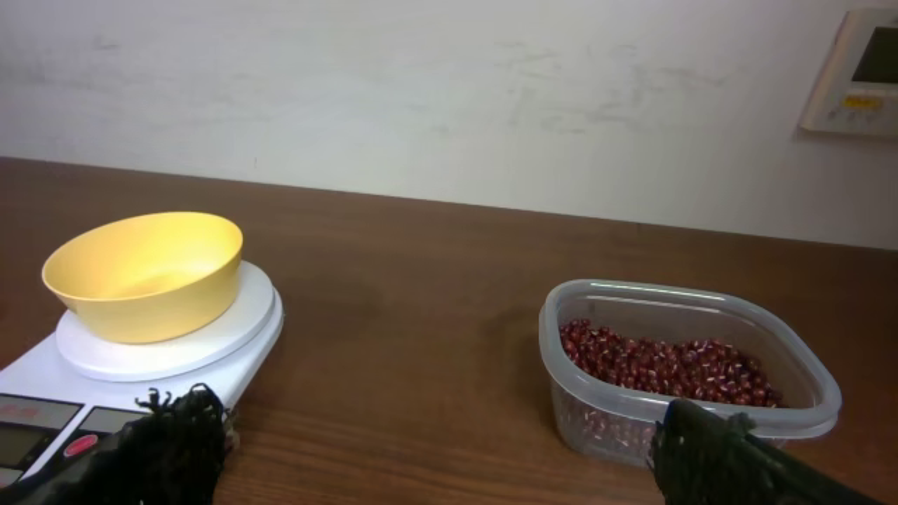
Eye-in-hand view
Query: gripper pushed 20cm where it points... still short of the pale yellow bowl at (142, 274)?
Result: yep
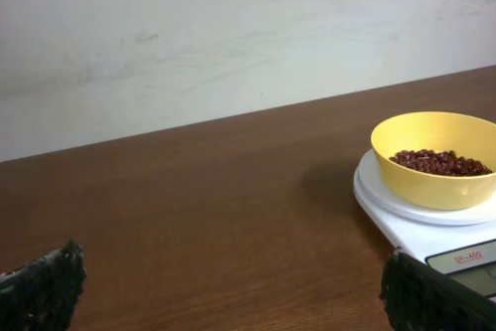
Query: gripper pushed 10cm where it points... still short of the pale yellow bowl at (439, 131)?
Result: yep
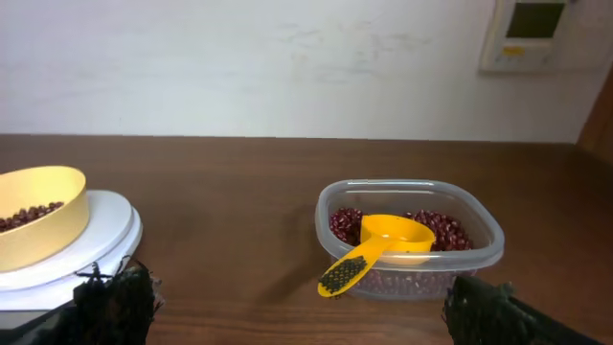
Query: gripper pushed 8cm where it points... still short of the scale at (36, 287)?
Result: yep
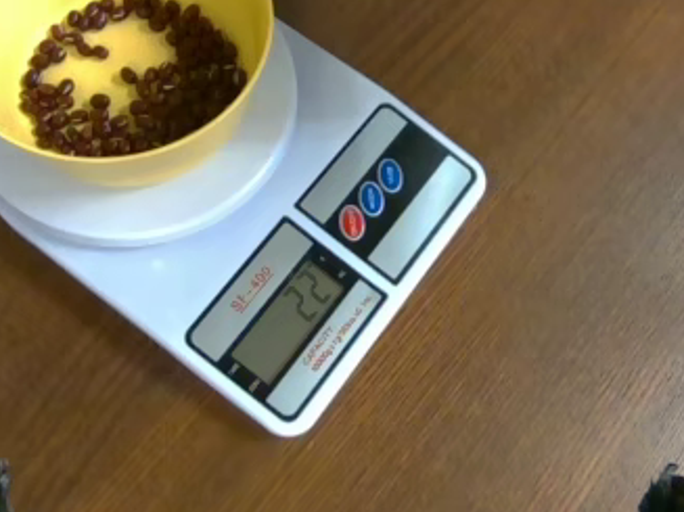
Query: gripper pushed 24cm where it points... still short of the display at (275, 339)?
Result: nope
